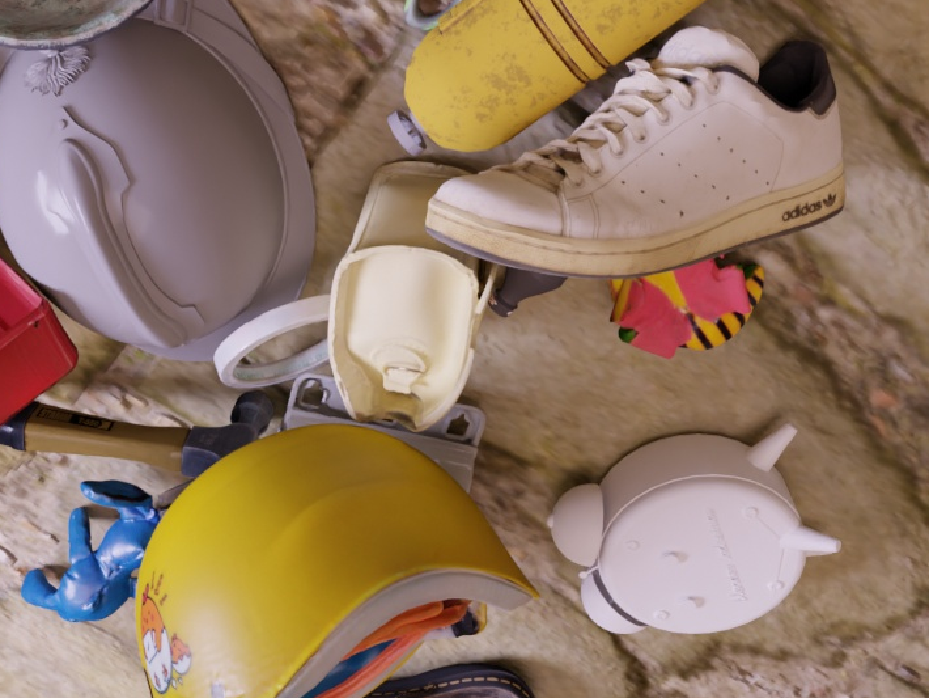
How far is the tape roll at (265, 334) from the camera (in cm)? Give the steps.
Edge pixels: (213, 357), (327, 319)
True span across the view ~ 7.0 cm
Span in pixels = sqrt((327 - 213)**2 + (357 - 319)**2) = 120 px
Focal length ~ 1200 px
Distance = focal length * true span / span in pixels = 1200 * 7.0 / 120 = 70.0 cm
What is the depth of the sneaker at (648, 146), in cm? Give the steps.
Edge pixels: (428, 229), (836, 99)
True span across the view ~ 20.6 cm
Span in pixels = sqrt((836 - 428)**2 + (229 - 99)**2) = 428 px
Distance = focal length * true span / span in pixels = 1200 * 20.6 / 428 = 57.8 cm
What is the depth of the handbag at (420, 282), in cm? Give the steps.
Edge pixels: (444, 164), (369, 422)
True span across the view ~ 14.6 cm
Span in pixels = sqrt((444 - 369)**2 + (422 - 164)**2) = 269 px
Distance = focal length * true span / span in pixels = 1200 * 14.6 / 269 = 65.1 cm
